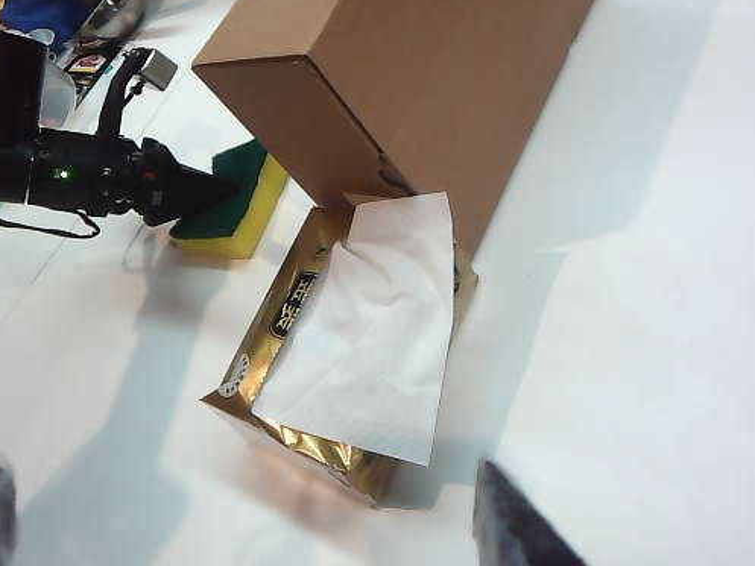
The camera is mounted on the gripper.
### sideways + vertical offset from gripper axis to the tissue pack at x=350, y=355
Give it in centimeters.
2.3 cm right and 15.9 cm down

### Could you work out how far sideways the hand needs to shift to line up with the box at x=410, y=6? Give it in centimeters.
5.2 cm right

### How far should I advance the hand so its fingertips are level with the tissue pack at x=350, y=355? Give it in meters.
0.186 m

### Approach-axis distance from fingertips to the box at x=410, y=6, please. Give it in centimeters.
27.9 cm

